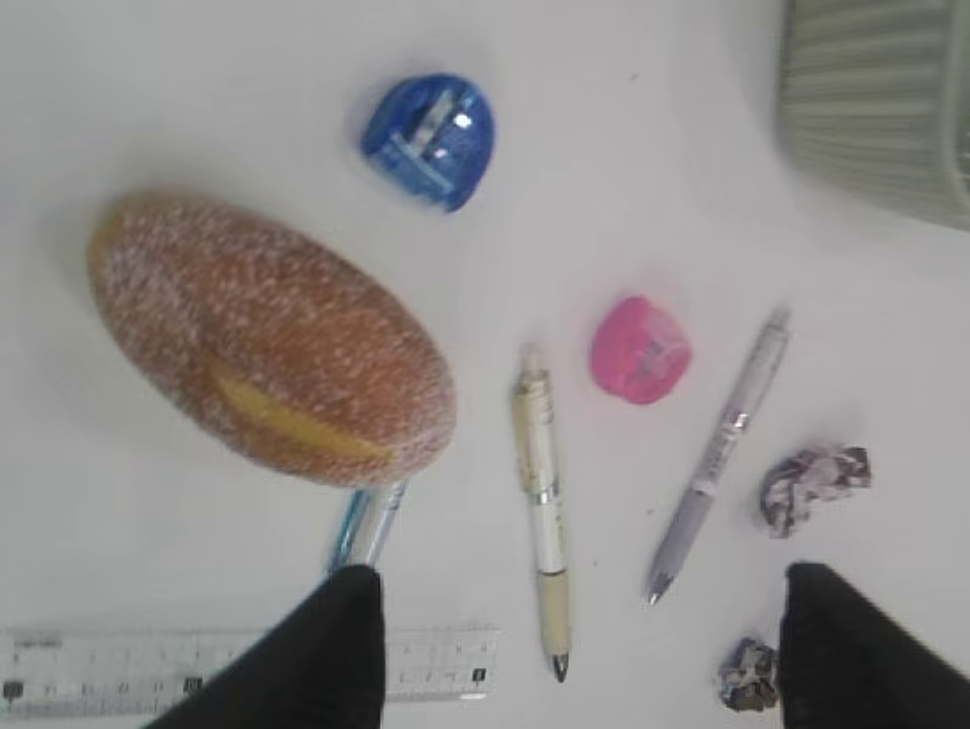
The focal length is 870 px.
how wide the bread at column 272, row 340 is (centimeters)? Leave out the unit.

6

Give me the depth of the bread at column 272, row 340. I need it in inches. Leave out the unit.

9

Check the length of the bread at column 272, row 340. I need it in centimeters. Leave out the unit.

11

